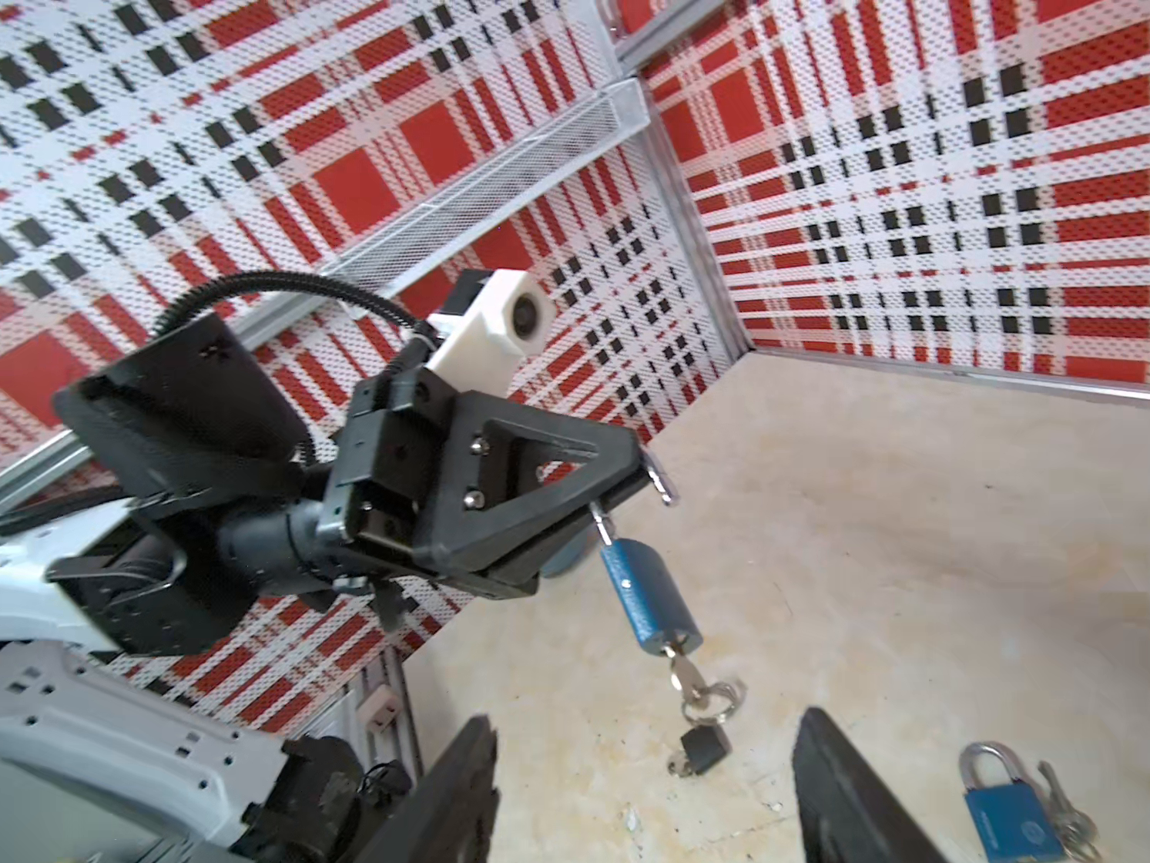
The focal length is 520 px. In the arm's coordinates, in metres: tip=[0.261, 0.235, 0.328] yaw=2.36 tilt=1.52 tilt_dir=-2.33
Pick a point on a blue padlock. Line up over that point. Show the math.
Blue padlock: at (645, 596)
Going straight down, the gripper lands: below the picture
Gap right in the picture ≈ -0.009 m
Gap up in the picture ≈ 0.066 m
Picture right, in the arm's axes = (cos(yaw), sin(yaw)) = (cos(2.36), sin(2.36)) = (-0.710, 0.704)
Picture up, in the arm's axes = (-sin(yaw), cos(yaw)) = (-0.704, -0.710)
Move = gap right × picture right + gap up × picture up = -0.009 × (-0.710, 0.704) + 0.066 × (-0.704, -0.710) = (-0.040, -0.053) m
New position = tip + move = (0.261, 0.235) + (-0.040, -0.053) = (0.221, 0.182) m
Distance to move = √((-0.040)² + (-0.053)²) = 0.066 m
Lined up before the move (within 0.02 m)? 0.066 ≥ 0.02, so no
